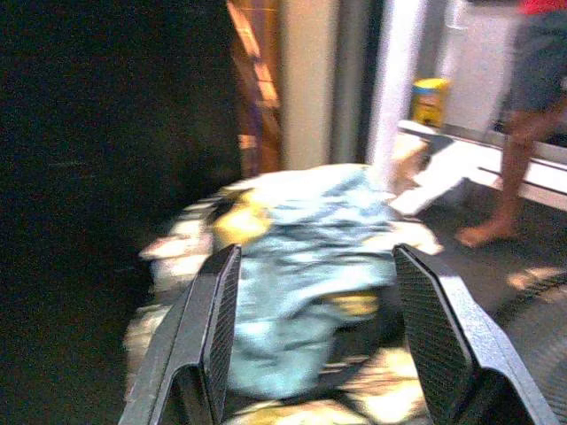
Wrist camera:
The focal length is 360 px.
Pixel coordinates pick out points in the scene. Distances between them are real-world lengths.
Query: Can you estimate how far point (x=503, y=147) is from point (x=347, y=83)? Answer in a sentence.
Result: The 3D distance between point (x=347, y=83) and point (x=503, y=147) comes to 0.613 m.
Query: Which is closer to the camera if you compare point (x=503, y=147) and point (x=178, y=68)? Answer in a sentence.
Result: Point (x=503, y=147) and point (x=178, y=68) differ in depth, and the closer of them is point (x=178, y=68).
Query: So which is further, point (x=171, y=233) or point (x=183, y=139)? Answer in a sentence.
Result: Of the two, point (x=171, y=233) and point (x=183, y=139), the farther is point (x=183, y=139).
